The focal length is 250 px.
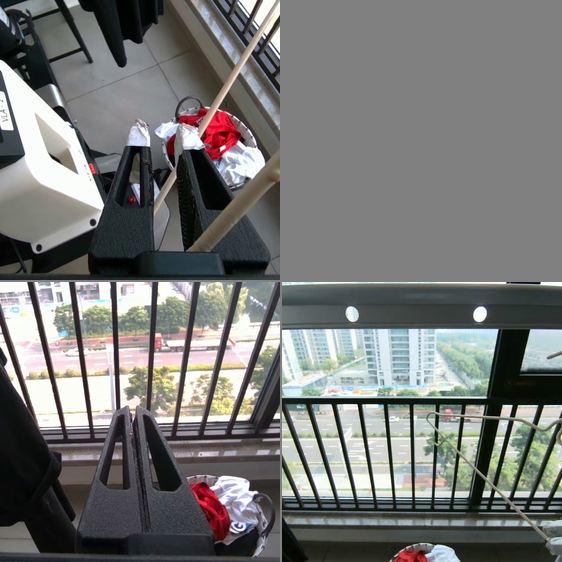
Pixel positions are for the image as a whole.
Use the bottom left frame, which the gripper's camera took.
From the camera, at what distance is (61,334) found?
0.84 meters

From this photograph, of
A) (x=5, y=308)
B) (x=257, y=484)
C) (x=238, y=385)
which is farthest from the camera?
(x=257, y=484)

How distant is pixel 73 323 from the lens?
0.82 metres

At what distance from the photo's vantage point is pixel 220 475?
1265 mm

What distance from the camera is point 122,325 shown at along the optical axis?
0.85m

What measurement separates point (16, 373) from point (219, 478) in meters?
0.87

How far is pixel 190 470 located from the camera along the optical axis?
122.4cm

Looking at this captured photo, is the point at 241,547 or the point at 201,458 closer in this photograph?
the point at 241,547

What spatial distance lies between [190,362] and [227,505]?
0.53 metres

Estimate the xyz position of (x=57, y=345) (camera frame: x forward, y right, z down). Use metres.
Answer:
(0.870, -0.297, -0.273)

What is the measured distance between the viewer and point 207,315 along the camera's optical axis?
0.86m

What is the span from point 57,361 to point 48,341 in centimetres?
8.4

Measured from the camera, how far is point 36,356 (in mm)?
893

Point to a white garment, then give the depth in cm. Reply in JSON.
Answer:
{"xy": [236, 493], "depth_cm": 93.7}

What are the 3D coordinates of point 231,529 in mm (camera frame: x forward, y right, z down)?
(863, 296, 353)

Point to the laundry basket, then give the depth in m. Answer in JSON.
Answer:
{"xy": [199, 478], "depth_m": 1.005}

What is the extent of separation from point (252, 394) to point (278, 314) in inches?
13.57

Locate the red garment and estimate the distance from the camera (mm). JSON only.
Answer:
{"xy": [210, 507], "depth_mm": 817}

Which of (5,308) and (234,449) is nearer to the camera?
(5,308)

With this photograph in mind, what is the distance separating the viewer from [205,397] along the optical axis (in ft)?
3.63
